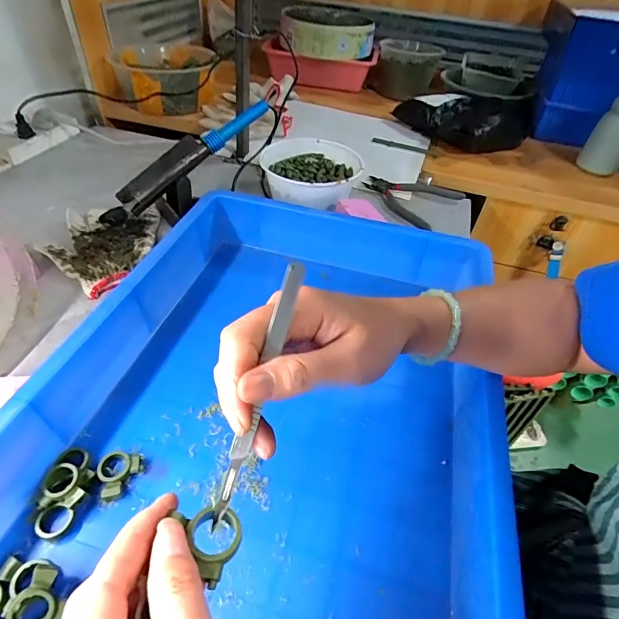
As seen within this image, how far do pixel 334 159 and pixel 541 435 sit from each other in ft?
3.408

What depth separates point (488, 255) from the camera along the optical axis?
481mm

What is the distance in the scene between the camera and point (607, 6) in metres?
0.965

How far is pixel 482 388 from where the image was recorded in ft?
1.115

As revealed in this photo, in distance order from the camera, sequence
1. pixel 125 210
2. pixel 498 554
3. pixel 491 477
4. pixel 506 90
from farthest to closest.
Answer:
pixel 506 90, pixel 125 210, pixel 491 477, pixel 498 554

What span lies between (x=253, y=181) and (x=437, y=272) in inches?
16.44

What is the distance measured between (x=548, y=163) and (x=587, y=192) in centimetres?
11.6

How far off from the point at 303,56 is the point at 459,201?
0.686 metres

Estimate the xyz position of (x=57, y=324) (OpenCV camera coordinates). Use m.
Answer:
(-0.290, 0.017, 0.451)

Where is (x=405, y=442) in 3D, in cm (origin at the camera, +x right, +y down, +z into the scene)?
(8.9, 12.4, 36.5)

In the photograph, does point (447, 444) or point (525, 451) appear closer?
point (447, 444)

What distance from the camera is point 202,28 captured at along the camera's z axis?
1.241m

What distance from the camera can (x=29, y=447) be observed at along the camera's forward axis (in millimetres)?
308

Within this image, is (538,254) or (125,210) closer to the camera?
(125,210)

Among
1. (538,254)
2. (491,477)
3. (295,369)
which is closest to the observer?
(295,369)

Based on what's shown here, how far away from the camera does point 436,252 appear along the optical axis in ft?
1.637

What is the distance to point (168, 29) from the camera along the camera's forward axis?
1.158m

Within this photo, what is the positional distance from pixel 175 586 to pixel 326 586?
0.169m

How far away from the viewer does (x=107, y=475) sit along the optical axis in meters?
0.327

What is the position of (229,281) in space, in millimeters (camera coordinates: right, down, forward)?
(-107, -38, 525)

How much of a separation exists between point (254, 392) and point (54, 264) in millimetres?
461

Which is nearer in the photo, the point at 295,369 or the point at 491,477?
the point at 295,369

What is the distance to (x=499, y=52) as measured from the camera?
1.121m
